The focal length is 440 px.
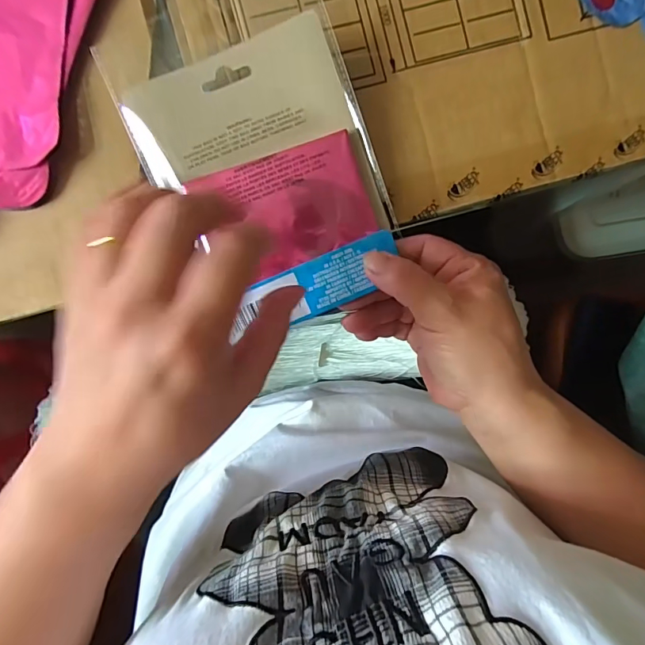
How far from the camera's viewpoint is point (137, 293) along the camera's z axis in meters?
0.159

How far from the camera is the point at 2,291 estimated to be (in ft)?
0.841

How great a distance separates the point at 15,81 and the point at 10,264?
99 millimetres

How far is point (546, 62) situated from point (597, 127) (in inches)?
1.91

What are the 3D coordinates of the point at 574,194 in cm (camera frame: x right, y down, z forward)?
(32.9, -16.5, 57.1)

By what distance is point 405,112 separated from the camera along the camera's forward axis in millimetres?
264

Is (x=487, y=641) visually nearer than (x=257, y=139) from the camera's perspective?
Yes

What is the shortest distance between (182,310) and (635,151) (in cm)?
27.6

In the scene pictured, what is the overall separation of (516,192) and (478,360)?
4.39 inches

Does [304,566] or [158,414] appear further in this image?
[304,566]

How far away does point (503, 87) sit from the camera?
0.263 meters

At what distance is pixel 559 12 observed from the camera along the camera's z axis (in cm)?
26.4

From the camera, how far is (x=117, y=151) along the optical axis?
260 mm

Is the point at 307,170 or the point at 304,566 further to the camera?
the point at 307,170

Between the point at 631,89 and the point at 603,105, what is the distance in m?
0.019

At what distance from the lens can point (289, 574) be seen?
18.9 cm

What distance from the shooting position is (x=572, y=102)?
262 mm

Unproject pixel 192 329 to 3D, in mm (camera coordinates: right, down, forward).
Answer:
(-45, 3, 158)

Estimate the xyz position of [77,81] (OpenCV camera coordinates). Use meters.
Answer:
(-0.136, -0.134, 0.262)

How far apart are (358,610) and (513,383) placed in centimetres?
13.1

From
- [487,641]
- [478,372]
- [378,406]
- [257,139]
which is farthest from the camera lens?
[378,406]

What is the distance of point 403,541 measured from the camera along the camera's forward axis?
18.9cm

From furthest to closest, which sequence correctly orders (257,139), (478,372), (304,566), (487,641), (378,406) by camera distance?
1. (378,406)
2. (257,139)
3. (478,372)
4. (304,566)
5. (487,641)
